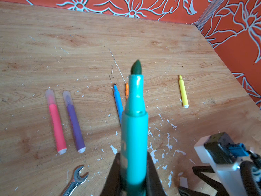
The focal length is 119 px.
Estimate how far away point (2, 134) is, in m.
0.218
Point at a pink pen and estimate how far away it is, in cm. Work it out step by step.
Position in the image: (57, 124)
Edges: (49, 89), (63, 154)
Size in pixels = √((63 - 49)² + (154 - 89)²) = 66 px
True size ≈ 13.8 cm
Depth = focal length · true size / size in pixels = 119 · 13.8 / 66 = 24.9 cm
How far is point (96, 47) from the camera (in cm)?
39.0
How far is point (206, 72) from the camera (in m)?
0.506
